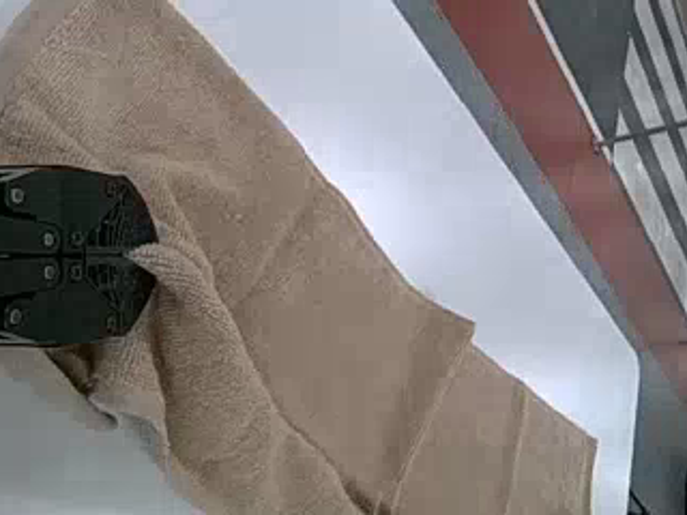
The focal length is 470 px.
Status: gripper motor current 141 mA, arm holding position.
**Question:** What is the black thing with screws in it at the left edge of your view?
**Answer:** It is your gripper.

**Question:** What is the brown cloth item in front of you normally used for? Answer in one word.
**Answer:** Drying

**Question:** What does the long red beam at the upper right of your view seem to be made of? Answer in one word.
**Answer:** Metal

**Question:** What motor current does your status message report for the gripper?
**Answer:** The gripper motor current is reported as 141 mA.

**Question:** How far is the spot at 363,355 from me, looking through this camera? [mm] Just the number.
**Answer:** 359

